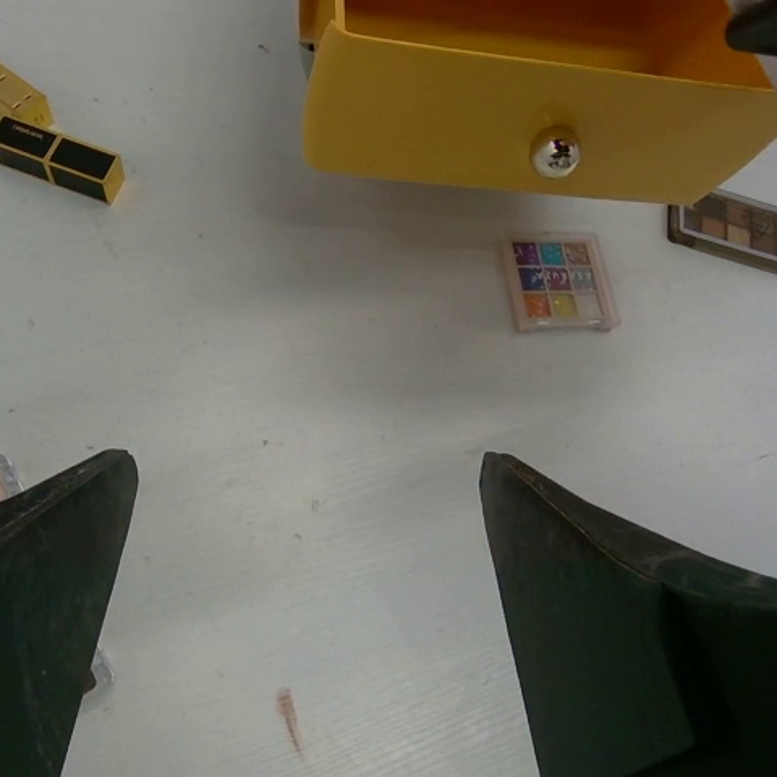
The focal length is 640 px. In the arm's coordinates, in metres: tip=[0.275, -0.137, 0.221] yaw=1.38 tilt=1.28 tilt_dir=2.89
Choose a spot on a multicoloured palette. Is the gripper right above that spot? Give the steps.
Multicoloured palette: at (557, 274)
Where the gripper would land: (243, 569)
Error right in the image ≈ 0.199 m
Error up in the image ≈ 0.197 m
Image right, in the arm's axes = (cos(yaw), sin(yaw)) = (cos(1.38), sin(1.38)) = (0.190, 0.982)
Image up, in the arm's axes = (-sin(yaw), cos(yaw)) = (-0.982, 0.190)
Move = error right * image right + error up * image up = 0.199 * (0.190, 0.982) + 0.197 * (-0.982, 0.190) = (-0.156, 0.233) m
Target = tip + move = (0.275, -0.137) + (-0.156, 0.233) = (0.119, 0.096) m
Distance to move = sqrt((-0.156)^2 + 0.233^2) = 0.280 m
Lined up (within 0.02 m)? 0.280 >= 0.02, so no
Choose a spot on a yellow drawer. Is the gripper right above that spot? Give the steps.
Yellow drawer: at (428, 89)
Where the gripper would land: (243, 569)
Error right in the image ≈ 0.055 m
Error up in the image ≈ 0.176 m
Image right, in the arm's axes = (cos(yaw), sin(yaw)) = (cos(1.38), sin(1.38)) = (0.190, 0.982)
Image up, in the arm's axes = (-sin(yaw), cos(yaw)) = (-0.982, 0.190)
Move = error right * image right + error up * image up = 0.055 * (0.190, 0.982) + 0.176 * (-0.982, 0.190) = (-0.162, 0.087) m
Target = tip + move = (0.275, -0.137) + (-0.162, 0.087) = (0.113, -0.050) m
Distance to move = sqrt((-0.162)^2 + 0.087^2) = 0.184 m
Lined up (within 0.02 m)? 0.184 >= 0.02, so no
